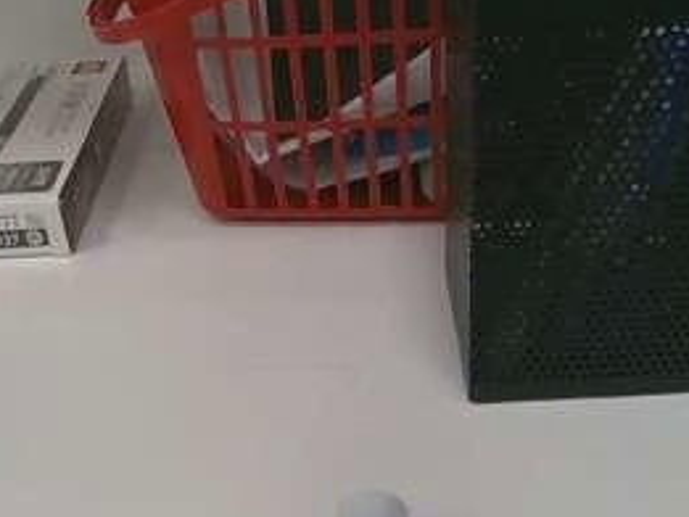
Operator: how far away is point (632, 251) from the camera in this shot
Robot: 25.6 cm.
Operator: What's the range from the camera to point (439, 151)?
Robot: 34.7 cm.
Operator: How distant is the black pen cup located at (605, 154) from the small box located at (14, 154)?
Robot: 23.4 cm.
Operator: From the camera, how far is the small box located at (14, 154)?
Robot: 38.8 cm.
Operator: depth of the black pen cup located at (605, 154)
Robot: 24.4 cm.
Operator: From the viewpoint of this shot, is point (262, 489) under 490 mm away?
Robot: Yes.
